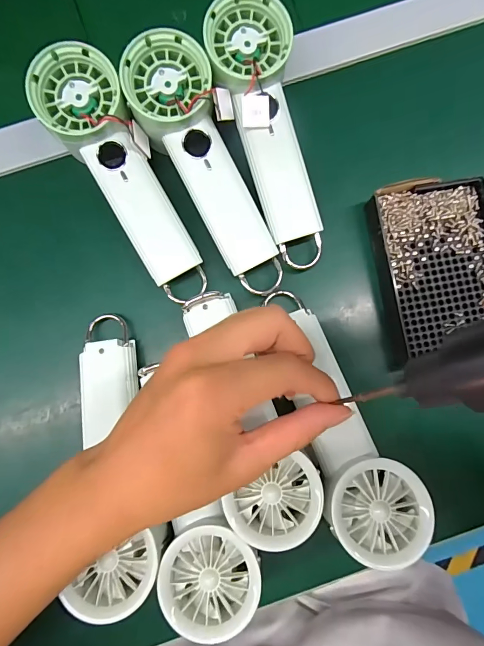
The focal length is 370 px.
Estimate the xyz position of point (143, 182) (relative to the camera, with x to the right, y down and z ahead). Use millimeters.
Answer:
(-74, -106, 279)

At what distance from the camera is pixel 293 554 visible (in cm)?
28.2

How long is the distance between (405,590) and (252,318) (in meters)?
0.33

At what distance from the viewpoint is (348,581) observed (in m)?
0.36

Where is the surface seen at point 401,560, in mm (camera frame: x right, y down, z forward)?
(96, 143, 224)

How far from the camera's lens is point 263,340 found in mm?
182

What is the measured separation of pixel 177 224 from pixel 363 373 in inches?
7.52

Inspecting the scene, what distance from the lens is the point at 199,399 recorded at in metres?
0.15

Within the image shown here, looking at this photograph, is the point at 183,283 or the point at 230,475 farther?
the point at 183,283

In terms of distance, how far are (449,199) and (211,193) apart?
0.19 meters

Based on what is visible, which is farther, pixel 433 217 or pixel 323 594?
pixel 323 594

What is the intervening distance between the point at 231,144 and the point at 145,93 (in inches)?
2.81

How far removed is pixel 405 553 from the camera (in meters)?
0.23

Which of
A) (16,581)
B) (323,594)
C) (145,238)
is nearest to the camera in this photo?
(16,581)

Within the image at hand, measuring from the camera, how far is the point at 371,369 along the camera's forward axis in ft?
1.00

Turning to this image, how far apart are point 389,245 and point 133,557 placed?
0.953ft

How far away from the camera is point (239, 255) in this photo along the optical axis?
0.941ft

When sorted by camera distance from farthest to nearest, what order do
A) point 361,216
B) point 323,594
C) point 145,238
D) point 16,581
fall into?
point 323,594, point 361,216, point 145,238, point 16,581

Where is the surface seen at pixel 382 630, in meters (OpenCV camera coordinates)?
(0.107, 0.235, 0.283)

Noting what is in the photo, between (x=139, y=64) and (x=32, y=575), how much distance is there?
32.0cm

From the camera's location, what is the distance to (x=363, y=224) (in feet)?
1.03

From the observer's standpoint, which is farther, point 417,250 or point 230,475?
point 417,250

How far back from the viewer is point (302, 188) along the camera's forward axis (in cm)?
28.9
